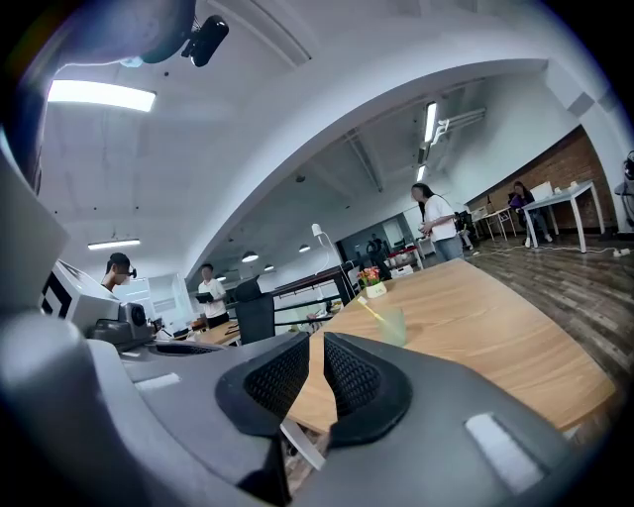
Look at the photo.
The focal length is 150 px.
Input: Estimate the real-world distance between pixel (199, 194) and the cup @ (393, 324). (in m) Format: JSON
Output: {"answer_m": 3.47}
Input: Looking at this photo, what's the depth of the cup @ (393, 324), in m? Format: JSON
Output: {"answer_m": 0.35}
Input: I want to know how far pixel (268, 137) is from the camera. (in m) Format: JSON
Output: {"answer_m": 1.44}
Input: For this image, determine the depth of pixel (352, 120). (in m) Format: JSON
Output: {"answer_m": 1.02}
Input: Say the depth of pixel (194, 231). (in m) Format: JSON
Output: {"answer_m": 2.78}
Input: What's the camera's distance to pixel (355, 152), in m? Format: JSON
Output: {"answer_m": 3.17}
